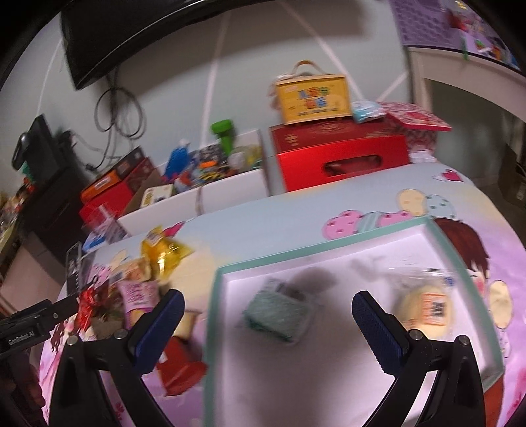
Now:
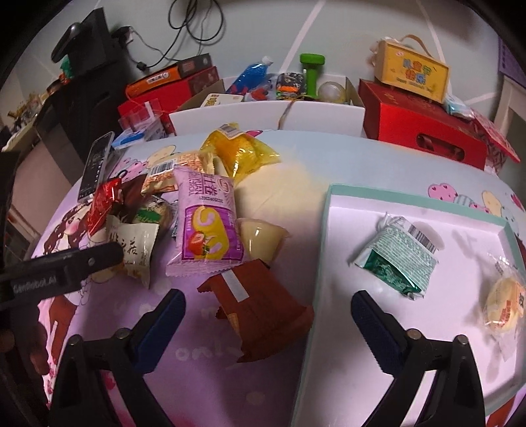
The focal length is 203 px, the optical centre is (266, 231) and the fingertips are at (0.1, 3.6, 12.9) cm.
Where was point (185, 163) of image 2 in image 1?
[129, 272]
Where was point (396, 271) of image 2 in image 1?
[265, 327]
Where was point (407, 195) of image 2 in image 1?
[285, 253]
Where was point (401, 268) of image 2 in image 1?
[268, 324]
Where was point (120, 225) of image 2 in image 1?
[101, 323]
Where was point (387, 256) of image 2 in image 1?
[255, 318]
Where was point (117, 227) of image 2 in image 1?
[99, 325]
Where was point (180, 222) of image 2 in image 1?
[126, 321]
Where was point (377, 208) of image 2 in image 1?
[262, 272]
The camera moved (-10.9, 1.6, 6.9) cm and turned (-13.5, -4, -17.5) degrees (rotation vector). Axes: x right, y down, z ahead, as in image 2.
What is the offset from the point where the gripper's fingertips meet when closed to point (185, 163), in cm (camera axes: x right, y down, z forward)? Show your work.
Same point in image 1: (129, 272)
Lens distortion: too large to triangulate
Estimated depth ≈ 22.6 cm
Right of the camera ≈ -10.0 cm
Down from the camera ≈ -8.4 cm
Offset = (right, down, depth) − fingertips = (-10.0, -8.4, 22.6) − (0.1, 3.6, 12.9) = (-10.1, -12.0, 9.7) cm
Is that point where the fingertips would close? no
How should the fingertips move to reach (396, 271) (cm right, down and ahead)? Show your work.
Same point in image 1: (265, 327)
Lens distortion: too large to triangulate
Estimated depth ≈ 13.1 cm
Right of the camera ≈ 10.0 cm
Down from the camera ≈ 3.0 cm
Offset = (right, down, depth) − fingertips = (10.0, 3.0, 13.1) − (0.1, 3.6, 12.9) = (9.9, -0.6, 0.2) cm
Is that point where the fingertips would close? no
